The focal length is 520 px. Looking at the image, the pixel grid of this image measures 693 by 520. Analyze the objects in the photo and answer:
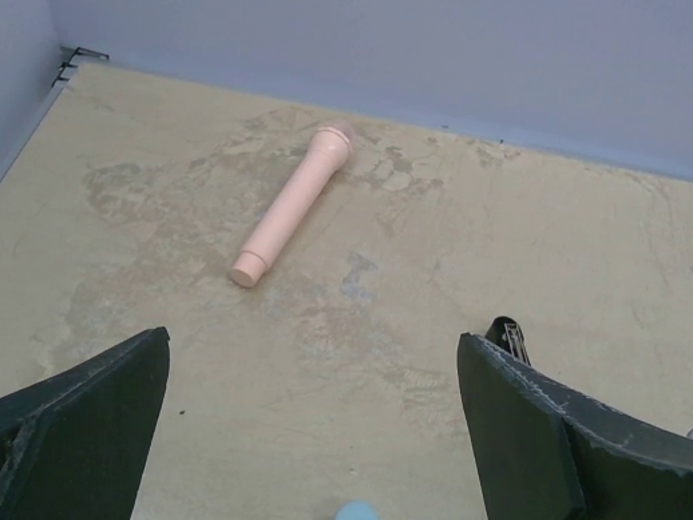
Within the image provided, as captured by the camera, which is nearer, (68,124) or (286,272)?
(286,272)

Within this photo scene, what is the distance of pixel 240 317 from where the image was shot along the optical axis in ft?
1.48

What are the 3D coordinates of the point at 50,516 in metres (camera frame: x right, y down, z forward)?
(-0.049, 0.043, 0.086)

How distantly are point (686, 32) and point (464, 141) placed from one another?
28.1 centimetres

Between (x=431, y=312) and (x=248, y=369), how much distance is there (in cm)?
18.2

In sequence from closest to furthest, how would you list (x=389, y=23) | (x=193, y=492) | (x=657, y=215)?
(x=193, y=492), (x=389, y=23), (x=657, y=215)

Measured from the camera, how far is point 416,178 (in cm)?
61.7

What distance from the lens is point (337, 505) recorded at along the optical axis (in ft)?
1.22

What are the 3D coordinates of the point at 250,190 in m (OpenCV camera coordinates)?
(-0.101, -0.073, 0.548)

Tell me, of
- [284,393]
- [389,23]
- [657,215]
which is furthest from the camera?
[657,215]

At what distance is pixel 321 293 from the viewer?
48.4cm

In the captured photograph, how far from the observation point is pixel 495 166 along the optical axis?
0.67m

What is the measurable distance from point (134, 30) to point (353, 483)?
1.886 feet

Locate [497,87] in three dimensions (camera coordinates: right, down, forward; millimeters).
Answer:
(195, -224, 674)

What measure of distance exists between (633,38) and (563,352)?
39.5 cm

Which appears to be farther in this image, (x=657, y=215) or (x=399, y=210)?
(x=657, y=215)

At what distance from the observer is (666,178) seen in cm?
73.6

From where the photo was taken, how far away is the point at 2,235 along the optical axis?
0.45 metres

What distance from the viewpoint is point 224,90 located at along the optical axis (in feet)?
2.12

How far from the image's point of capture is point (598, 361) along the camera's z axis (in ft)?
1.66

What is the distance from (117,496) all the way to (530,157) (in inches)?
26.80

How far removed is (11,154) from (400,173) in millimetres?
414
